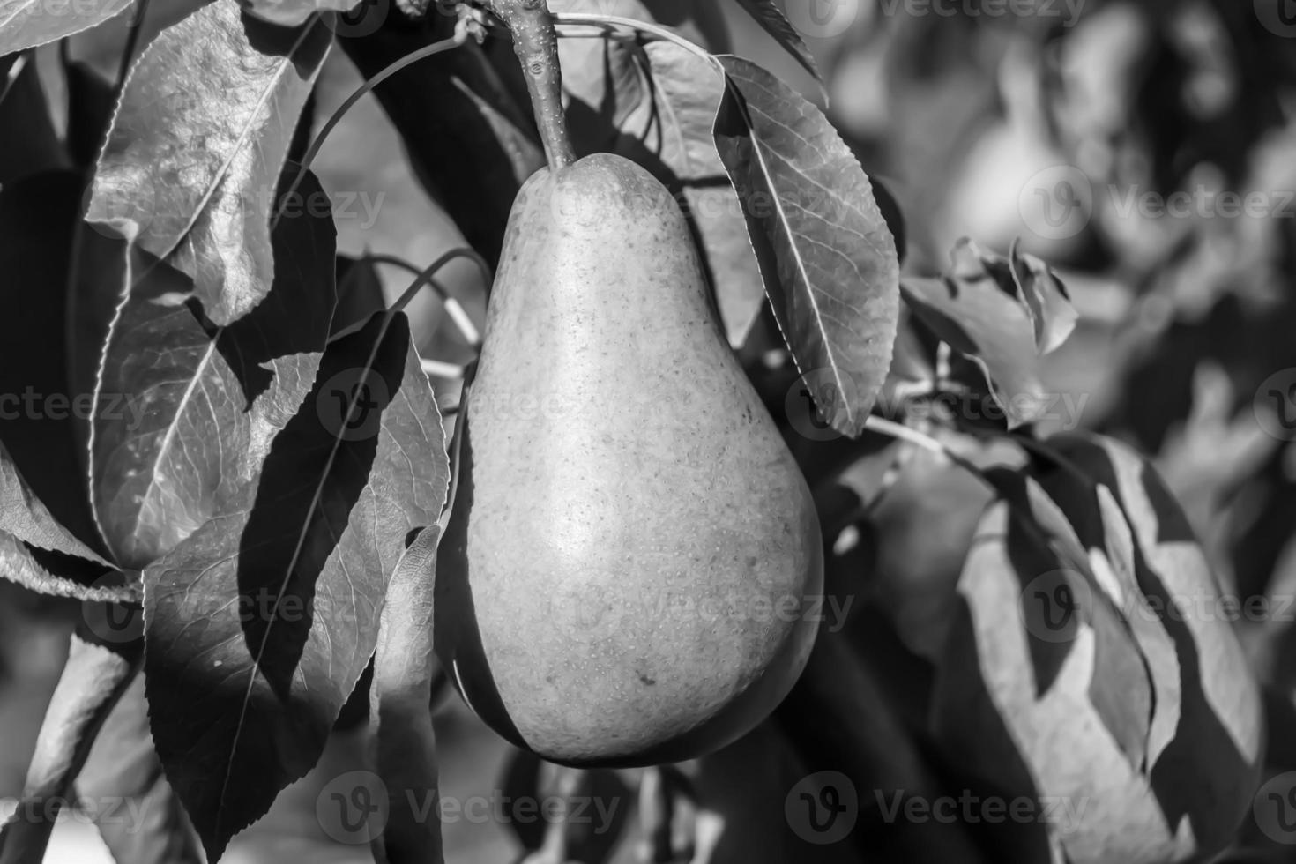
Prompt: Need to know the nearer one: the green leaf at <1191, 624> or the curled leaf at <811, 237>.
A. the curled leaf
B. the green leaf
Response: A. the curled leaf

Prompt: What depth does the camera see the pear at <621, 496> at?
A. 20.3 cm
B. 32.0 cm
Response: B. 32.0 cm

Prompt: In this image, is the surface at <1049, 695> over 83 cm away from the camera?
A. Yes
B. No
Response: B. No

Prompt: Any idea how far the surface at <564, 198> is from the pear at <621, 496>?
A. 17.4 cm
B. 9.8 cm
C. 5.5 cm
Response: C. 5.5 cm

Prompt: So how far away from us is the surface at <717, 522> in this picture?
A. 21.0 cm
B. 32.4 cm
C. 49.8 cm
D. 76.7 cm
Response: B. 32.4 cm

